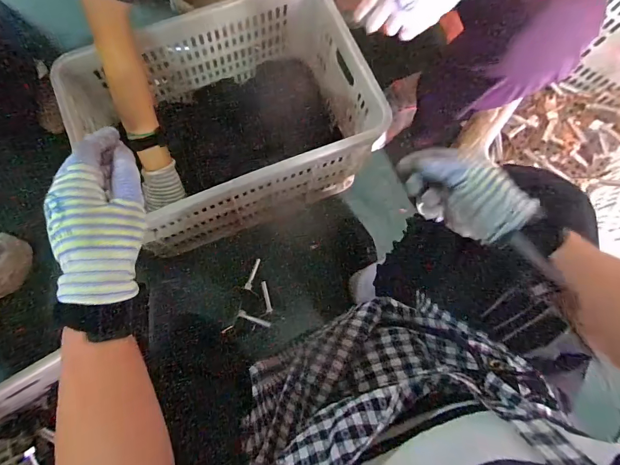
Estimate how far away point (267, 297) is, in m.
0.82
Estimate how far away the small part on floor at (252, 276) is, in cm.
83.2
